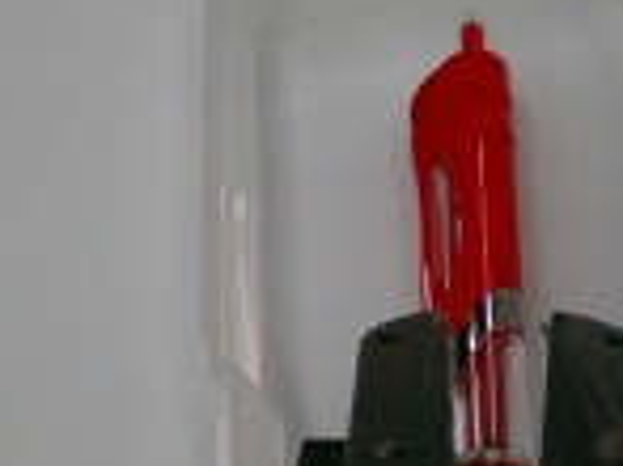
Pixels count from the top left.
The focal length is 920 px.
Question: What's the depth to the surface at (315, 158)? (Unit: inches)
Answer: 6.3 in or so.

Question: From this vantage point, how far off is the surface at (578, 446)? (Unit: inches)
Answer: It's about 3.1 in away.

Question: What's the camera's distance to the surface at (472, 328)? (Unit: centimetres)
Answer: 10.4 cm, roughly.

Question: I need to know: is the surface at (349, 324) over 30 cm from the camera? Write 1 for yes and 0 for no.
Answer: 0

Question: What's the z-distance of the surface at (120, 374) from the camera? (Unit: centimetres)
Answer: Close to 14.6 cm.

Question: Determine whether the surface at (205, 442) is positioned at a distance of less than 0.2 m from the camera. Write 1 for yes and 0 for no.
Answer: 1

